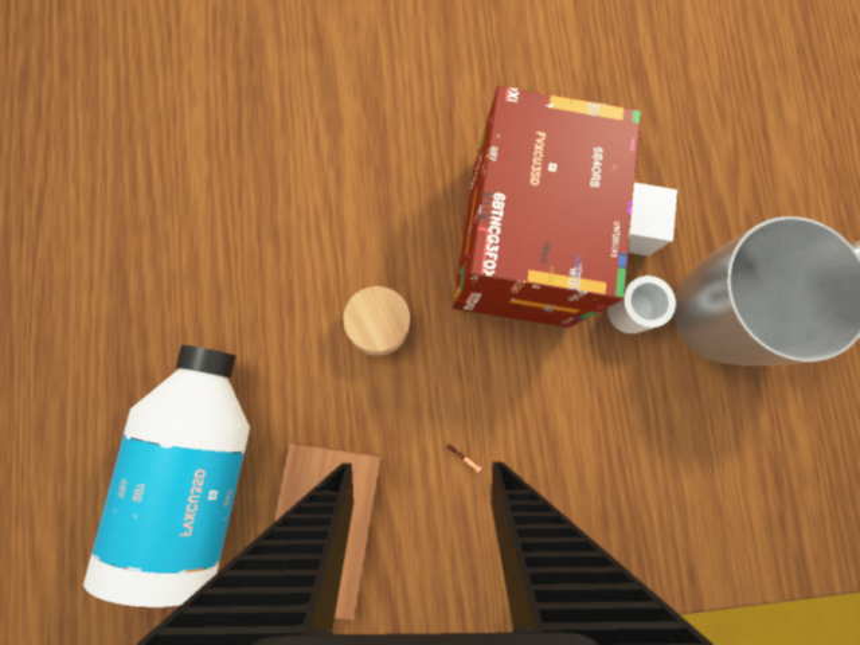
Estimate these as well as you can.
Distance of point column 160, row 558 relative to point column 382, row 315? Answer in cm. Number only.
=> 17
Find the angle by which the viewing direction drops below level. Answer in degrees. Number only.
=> 80
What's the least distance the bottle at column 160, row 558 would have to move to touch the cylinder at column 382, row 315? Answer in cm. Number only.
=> 6
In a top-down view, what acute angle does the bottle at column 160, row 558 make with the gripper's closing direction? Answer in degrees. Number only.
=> 80
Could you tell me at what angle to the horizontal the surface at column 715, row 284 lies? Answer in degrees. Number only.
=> 89
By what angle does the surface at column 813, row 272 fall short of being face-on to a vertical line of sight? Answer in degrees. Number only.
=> 87
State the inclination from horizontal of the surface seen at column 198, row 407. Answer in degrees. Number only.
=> 42
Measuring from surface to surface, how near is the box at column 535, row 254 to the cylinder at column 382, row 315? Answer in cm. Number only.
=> 3
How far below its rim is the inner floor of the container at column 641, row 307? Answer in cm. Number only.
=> 2
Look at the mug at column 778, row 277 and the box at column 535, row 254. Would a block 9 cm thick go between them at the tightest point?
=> No.
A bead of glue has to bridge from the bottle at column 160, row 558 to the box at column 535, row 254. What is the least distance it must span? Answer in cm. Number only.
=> 13
